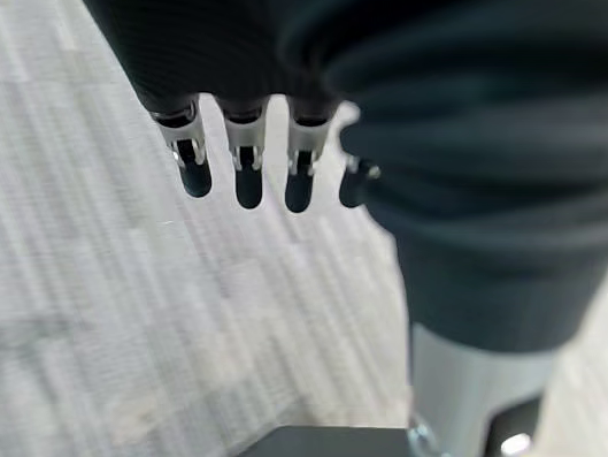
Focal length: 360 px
the surface at 263,15 z distance from camera (centimeters) ... 7
closer to viewer the surface at 524,439 vs the surface at 287,48 ... surface at 287,48
nearest to cam (the surface at 520,205|the surface at 235,228) ... surface at 520,205
the surface at 416,272 depth estimate (centimeters) ... 9
3D dist the surface at 520,205 to the surface at 416,272 (centimeters) ... 3
